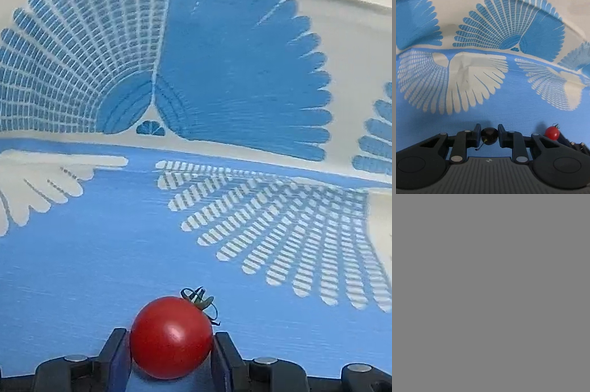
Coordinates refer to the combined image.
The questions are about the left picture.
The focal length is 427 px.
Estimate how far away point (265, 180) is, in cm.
28.4
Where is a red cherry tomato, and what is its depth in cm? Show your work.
Pixel: (172, 336)
Edges: (167, 297), (182, 377)
Size in the image = √((182 − 167)² + (377 − 297)²) = 81 px
True size ≈ 2.8 cm
Distance = focal length × true size / size in the image = 427 × 2.8 / 81 = 14.8 cm
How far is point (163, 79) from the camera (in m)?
0.297
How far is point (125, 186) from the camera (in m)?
0.279
